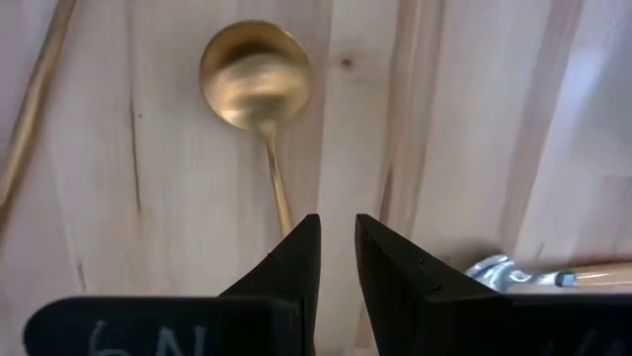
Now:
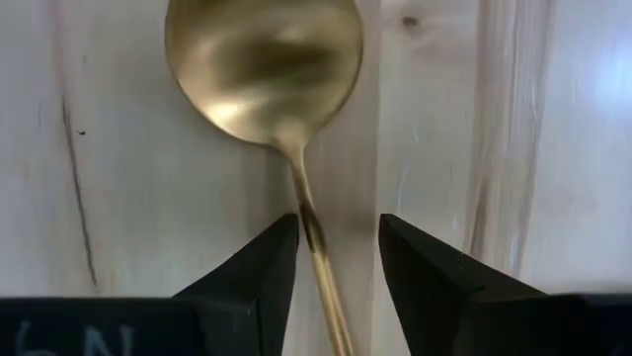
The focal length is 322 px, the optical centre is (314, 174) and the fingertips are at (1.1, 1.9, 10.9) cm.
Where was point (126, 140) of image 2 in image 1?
[166, 123]
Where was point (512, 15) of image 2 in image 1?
[411, 61]
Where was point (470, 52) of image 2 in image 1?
[385, 82]
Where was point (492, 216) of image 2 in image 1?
[395, 192]
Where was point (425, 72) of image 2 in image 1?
[355, 93]
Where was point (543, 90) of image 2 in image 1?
[432, 110]
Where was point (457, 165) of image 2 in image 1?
[374, 156]
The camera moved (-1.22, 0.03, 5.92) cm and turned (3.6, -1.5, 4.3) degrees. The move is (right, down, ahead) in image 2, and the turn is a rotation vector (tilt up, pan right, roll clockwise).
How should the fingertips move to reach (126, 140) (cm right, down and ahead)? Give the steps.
In image 1: (166, 123)
Lens distortion: small
Corrected for the turn = (166, 123) rotated by (-3.6, 1.5, -4.3) degrees = (174, 155)
Disparity in x = 174 - 126 = 48 px
Pixels from centre = 174 - 314 = -140 px
Depth = (focal length × move right - pixels from centre × move ahead) / disparity = (322 × (-1.22) - (-140) × 5.92) / 48 = (-392.84 - (-828.8)) / 48 = 435.96 / 48 = 9.1 cm
Right of the camera = (x - centre x) × depth / focal length = (126 - 314) × 9.1 / 322 = -5.3 cm
Down from the camera = (y - centre y) × depth / focal length = (140 - 174) × 9.1 / 322 = -1.0 cm
Offset = (right, down, depth) - fingertips = (-5.3, -1.0, 9.1) - (1.1, 1.9, 10.9) = (-6.4, -2.9, -1.8) cm
If I closed now, would that point be between the fingertips? no
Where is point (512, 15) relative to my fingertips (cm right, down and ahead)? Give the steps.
In image 1: (411, 61)
Lens distortion: small
Corrected for the turn = (411, 61) rotated by (-3.6, 1.5, -4.3) degrees = (410, 75)
Disparity in x = 410 - 512 = -102 px
Pixels from centre = 410 - 314 = 96 px
Depth = (focal length × move right - pixels from centre × move ahead) / disparity = (322 × (-1.22) - 96 × 5.92) / (-102) = (-392.84 - 568.32) / (-102) = -961.16 / (-102) = 9.4 cm
Right of the camera = (x - centre x) × depth / focal length = (512 - 314) × 9.4 / 322 = 5.8 cm
Down from the camera = (y - centre y) × depth / focal length = (15 - 174) × 9.4 / 322 = -4.6 cm
Offset = (right, down, depth) - fingertips = (5.8, -4.6, 9.4) - (1.1, 1.9, 10.9) = (4.7, -6.5, -1.5) cm
If I closed now, would that point be between the fingertips? no
